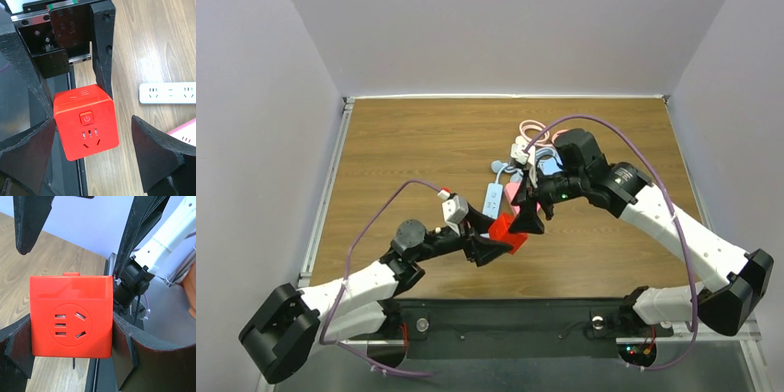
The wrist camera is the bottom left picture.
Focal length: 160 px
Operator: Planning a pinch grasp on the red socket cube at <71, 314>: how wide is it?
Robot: 5.9 centimeters
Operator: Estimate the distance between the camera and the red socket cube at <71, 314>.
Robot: 11.2 centimeters
